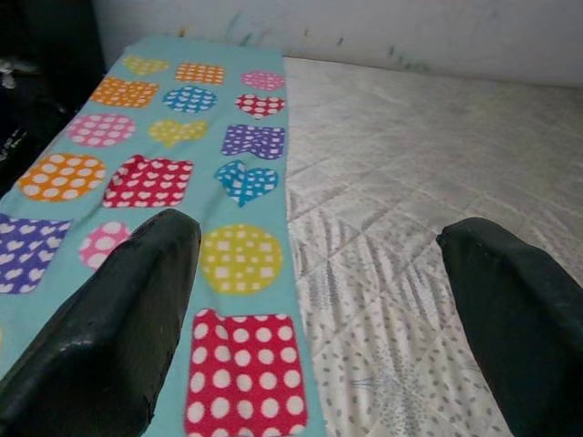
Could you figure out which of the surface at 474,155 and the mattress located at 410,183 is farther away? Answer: The surface at 474,155.
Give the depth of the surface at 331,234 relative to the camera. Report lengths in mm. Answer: That's 628 millimetres.
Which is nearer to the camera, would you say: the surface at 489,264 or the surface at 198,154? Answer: Looks like the surface at 489,264.
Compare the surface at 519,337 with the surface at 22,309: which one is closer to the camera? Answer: The surface at 519,337 is the nearer one.
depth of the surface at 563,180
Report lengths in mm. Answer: Close to 869 millimetres.
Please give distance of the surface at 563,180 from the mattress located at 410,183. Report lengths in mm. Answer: Approximately 403 millimetres.
